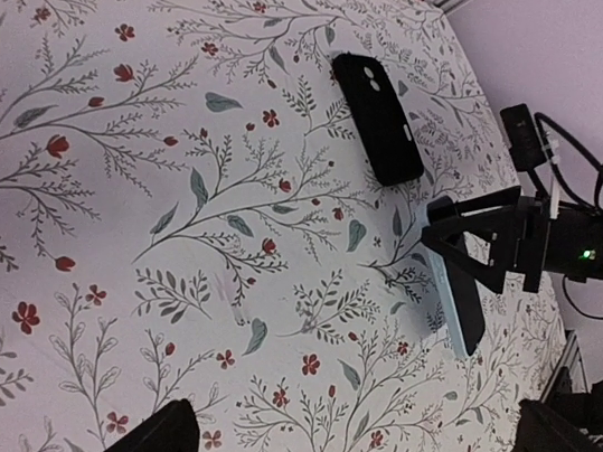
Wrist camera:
Question: Can you tell me the distance from the gripper's fingers to the phone near (x=377, y=113)?
Answer: 14.0 inches.

